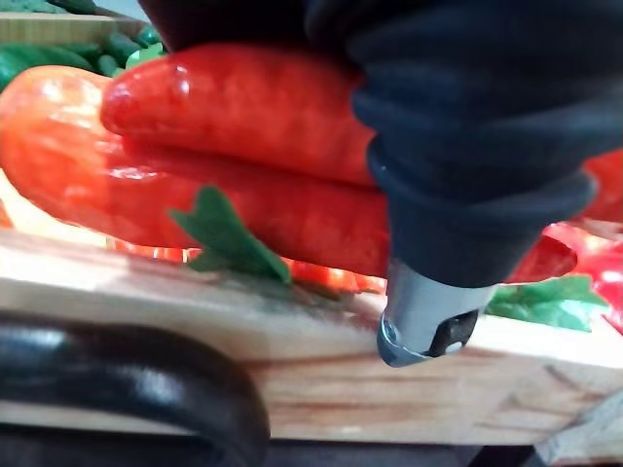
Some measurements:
Check whether the distance from the camera to the surface at <457, 290> is below 5 inches. Return a boolean.

True

Does the surface at <334, 75> or the surface at <455, 415> sit farther from the camera? Answer in a sentence.

The surface at <455, 415> is farther.

How far into the scene is the surface at <238, 401>, counting from the camera? I need it in inches. Answer in a sentence.

It's 3.4 inches away.

Of the surface at <364, 355> and the surface at <461, 100>, which one is farther from the camera? Answer in a sentence.

The surface at <364, 355> sits farther back.

